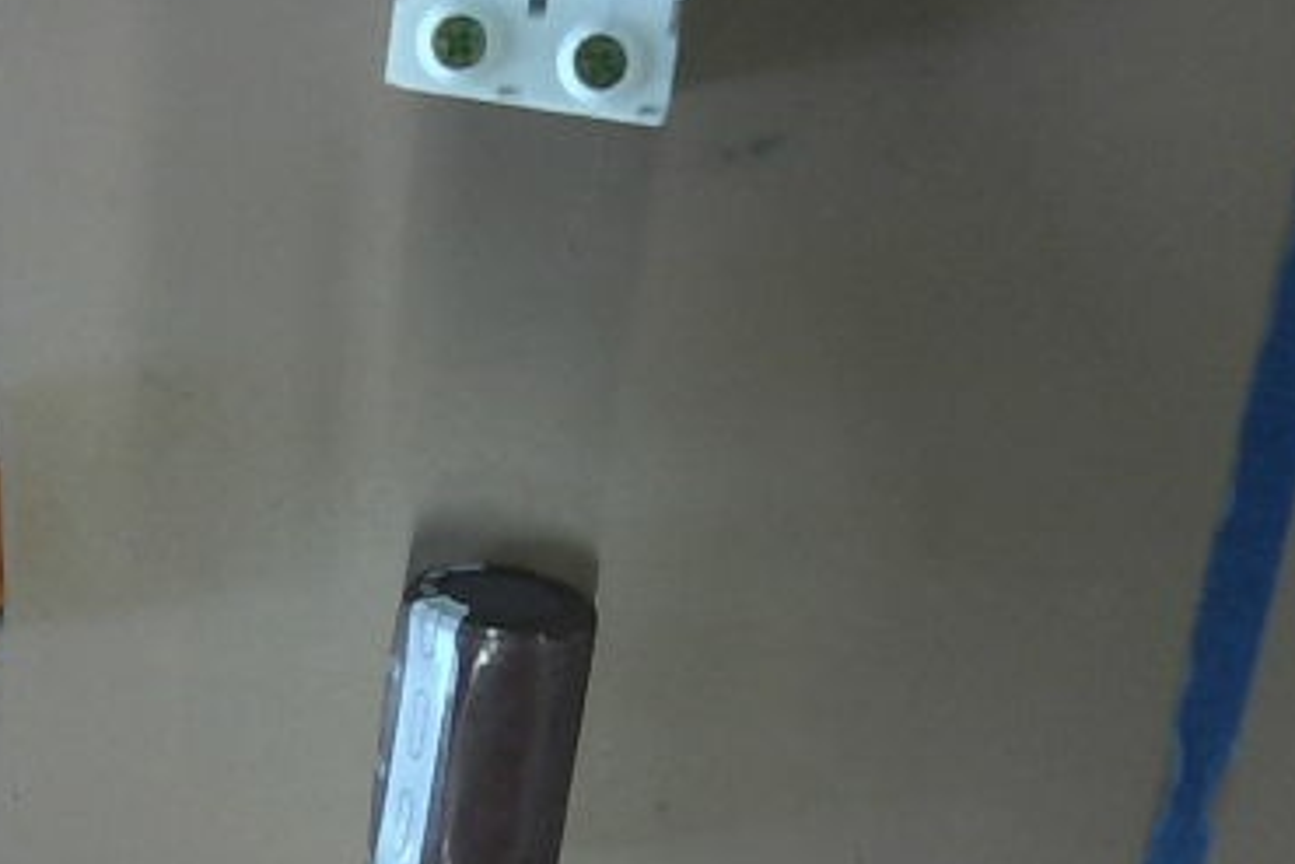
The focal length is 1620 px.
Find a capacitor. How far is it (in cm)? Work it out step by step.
Location: (491, 638)
Edges: (381, 739), (571, 770)
Span in the image = sqrt((571 - 381)**2 + (770 - 739)**2) = 193 px
Physical span ~ 3.0 cm
Depth = focal length * physical span / span in the image = 1620 * 3.0 / 193 = 25.2 cm
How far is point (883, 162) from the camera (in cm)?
24.5
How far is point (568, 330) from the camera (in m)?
0.254
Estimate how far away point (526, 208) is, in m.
0.251
